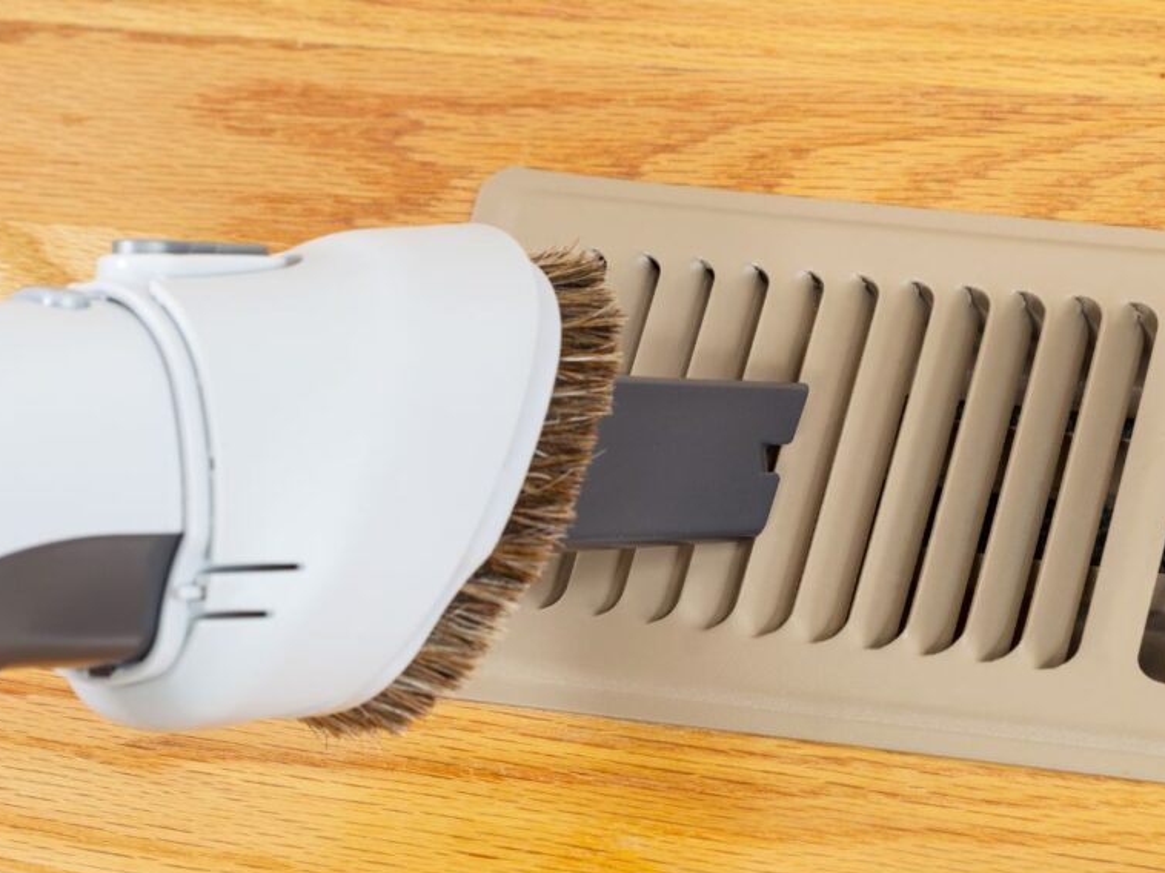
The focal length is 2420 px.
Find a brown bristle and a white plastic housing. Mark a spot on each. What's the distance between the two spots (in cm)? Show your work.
Brown bristle: pixel (531, 504), depth ≈ 37.8 cm
White plastic housing: pixel (345, 461), depth ≈ 34.7 cm
Gap in the image plane ≈ 2.7 cm
Depth gap = 37.8 − 34.7 = 3.1 cm
Distance = √(gap in the image plane² + depth gap²) = √(2.7² + 3.1²) = 4.1 cm
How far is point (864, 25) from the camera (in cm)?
45.0
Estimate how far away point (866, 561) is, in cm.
42.9
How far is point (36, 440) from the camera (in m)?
0.322
